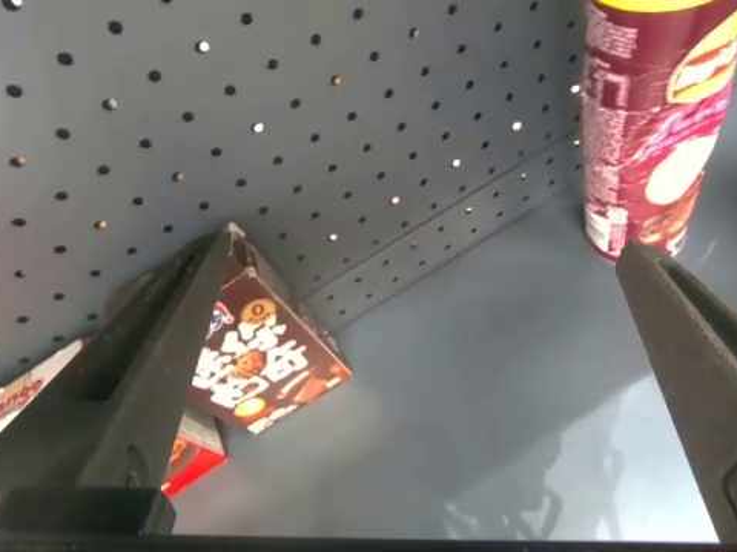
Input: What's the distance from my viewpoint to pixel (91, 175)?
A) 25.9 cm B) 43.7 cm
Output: A
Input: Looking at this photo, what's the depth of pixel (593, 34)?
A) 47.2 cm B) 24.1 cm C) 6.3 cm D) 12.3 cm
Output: B
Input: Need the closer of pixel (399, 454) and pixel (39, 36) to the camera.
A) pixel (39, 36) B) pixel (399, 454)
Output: A
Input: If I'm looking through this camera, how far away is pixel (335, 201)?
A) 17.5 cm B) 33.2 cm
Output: B
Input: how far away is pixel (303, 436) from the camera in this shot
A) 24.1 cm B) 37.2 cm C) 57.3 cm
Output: B
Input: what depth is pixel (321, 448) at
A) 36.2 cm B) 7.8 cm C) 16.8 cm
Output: A
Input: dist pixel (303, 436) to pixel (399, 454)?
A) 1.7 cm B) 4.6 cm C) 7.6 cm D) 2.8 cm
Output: C
